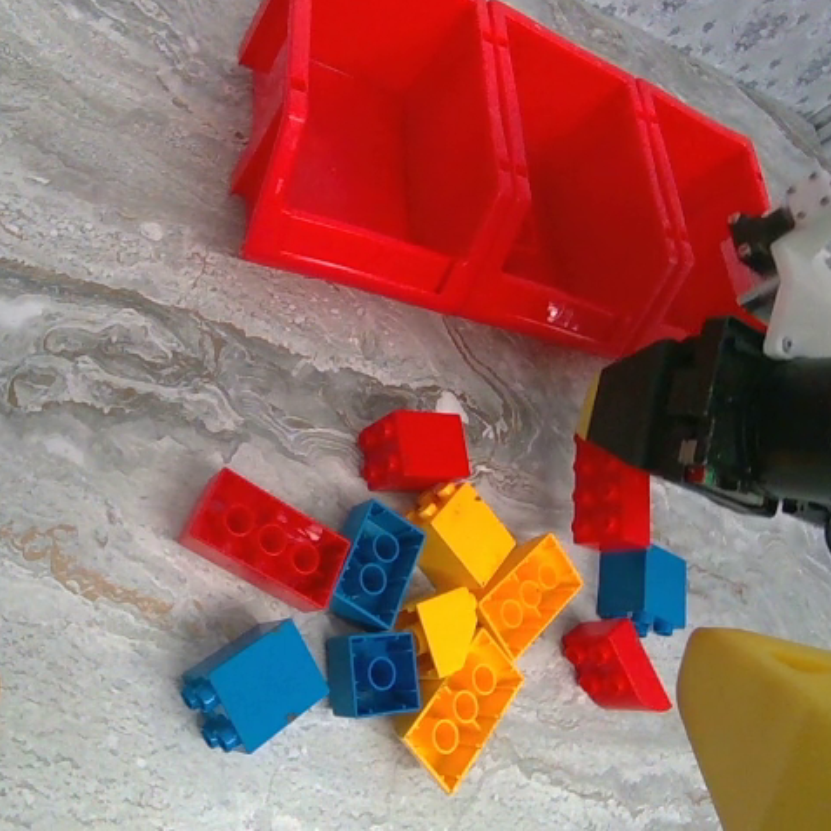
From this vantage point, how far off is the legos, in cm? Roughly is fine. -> ~29 centimetres
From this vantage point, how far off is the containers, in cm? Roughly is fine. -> ~35 centimetres
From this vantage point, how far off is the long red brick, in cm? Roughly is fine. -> ~28 centimetres
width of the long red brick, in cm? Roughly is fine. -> ~3 centimetres
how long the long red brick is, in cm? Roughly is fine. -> ~7 centimetres
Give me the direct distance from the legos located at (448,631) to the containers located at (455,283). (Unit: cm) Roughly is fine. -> ~17 centimetres
